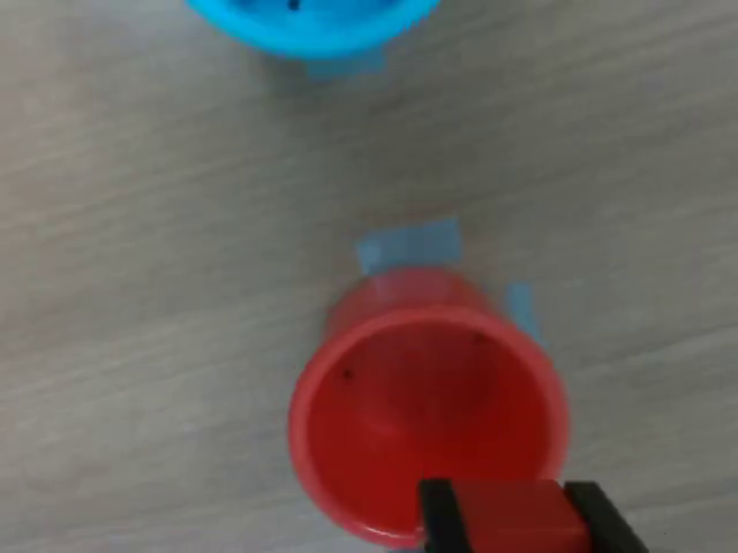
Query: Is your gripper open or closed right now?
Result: It looks partly open, with its dark fingers held apart on either side of a red object.
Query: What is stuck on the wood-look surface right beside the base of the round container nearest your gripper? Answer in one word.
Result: Tape
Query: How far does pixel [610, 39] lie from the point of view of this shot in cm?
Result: 27.3 cm.
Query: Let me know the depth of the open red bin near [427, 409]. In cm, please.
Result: 31.1 cm.
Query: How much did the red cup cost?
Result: I can't tell its price from this photo.
